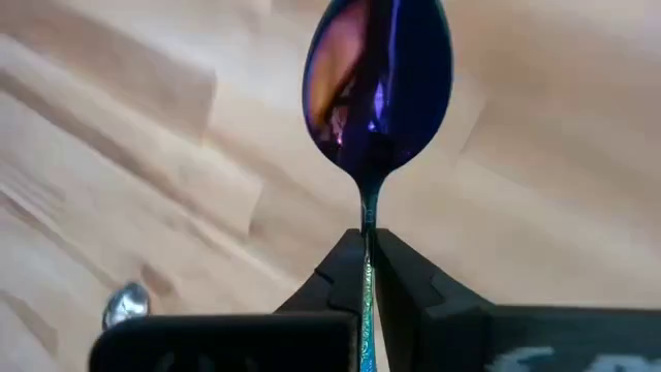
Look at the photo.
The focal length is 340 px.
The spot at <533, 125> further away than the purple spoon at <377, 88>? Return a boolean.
true
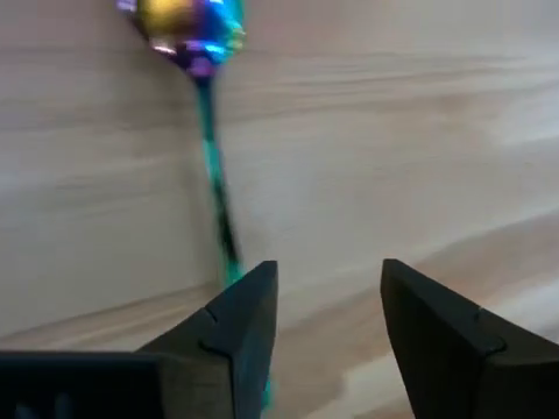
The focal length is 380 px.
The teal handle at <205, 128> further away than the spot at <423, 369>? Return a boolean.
true
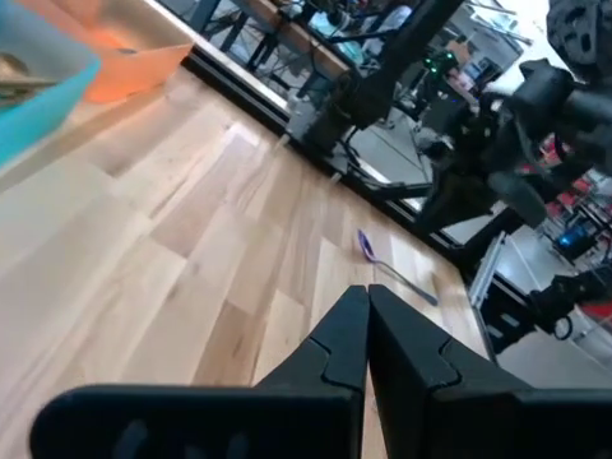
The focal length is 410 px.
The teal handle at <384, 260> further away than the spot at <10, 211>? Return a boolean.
true
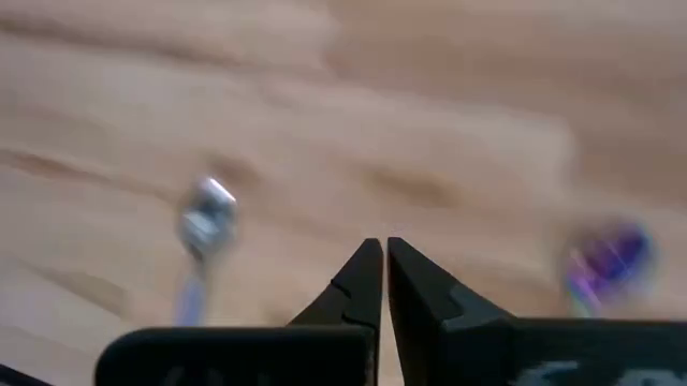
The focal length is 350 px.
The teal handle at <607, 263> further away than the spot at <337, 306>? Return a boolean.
true
